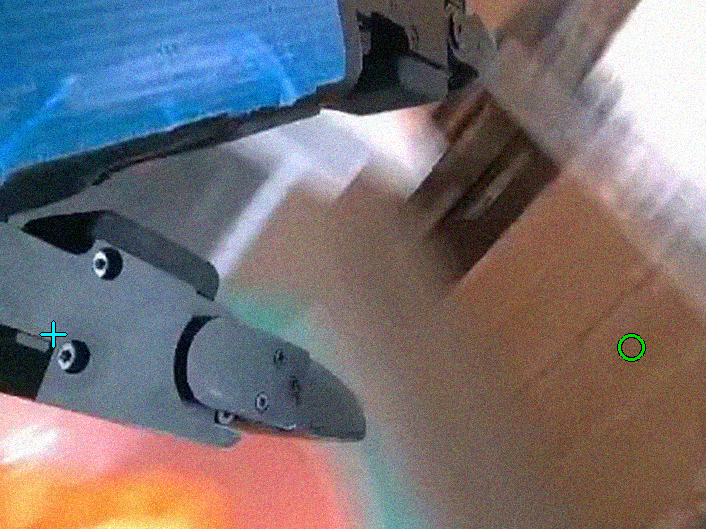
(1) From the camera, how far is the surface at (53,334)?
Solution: Approximately 8 cm.
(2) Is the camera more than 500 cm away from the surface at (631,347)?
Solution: No.
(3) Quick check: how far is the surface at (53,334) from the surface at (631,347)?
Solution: Approximately 253 cm.
